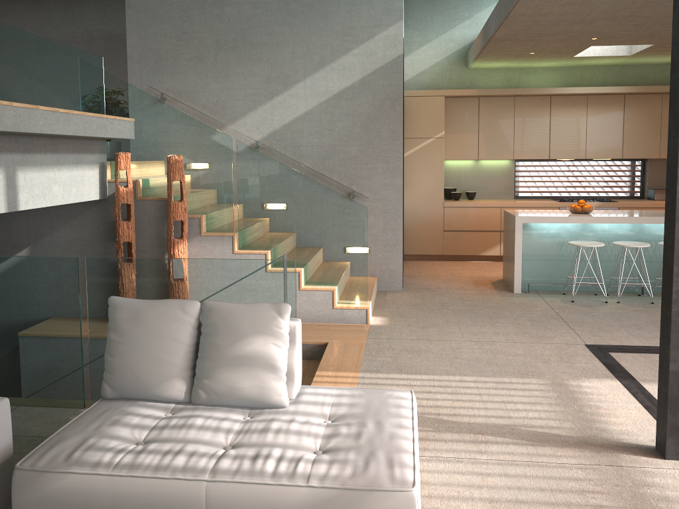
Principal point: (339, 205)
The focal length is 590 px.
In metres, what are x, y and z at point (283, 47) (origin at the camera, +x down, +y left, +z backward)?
(-1.85, 0.65, -6.85)

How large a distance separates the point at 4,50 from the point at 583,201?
239 inches

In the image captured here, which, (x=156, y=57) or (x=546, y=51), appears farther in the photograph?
(x=546, y=51)

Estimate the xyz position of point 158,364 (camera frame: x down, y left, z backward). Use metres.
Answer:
(0.78, 0.89, -2.86)

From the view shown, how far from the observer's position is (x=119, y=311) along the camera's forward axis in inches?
116

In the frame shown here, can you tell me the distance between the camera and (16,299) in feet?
12.2

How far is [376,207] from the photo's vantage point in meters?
6.88

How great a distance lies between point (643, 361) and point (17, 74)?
5212 millimetres

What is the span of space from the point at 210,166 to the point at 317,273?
1476mm

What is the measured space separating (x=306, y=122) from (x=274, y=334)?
4.35m

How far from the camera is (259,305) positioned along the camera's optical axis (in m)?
2.93

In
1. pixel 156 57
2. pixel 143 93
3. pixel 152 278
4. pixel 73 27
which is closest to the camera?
pixel 152 278

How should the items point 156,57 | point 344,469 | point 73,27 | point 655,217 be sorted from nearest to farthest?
point 344,469 < point 655,217 < point 156,57 < point 73,27

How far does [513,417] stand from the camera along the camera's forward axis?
11.7ft

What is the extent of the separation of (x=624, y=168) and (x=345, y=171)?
4.99 m

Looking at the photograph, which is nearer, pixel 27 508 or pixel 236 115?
pixel 27 508

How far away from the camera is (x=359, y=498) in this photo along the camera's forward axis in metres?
2.13

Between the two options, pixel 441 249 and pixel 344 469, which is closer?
pixel 344 469

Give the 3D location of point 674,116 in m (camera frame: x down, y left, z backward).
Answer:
(-0.45, -1.70, -2.98)

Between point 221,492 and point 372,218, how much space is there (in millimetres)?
4873

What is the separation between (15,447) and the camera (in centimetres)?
325

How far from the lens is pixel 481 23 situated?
29.9ft

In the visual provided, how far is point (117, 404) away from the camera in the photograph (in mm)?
2851
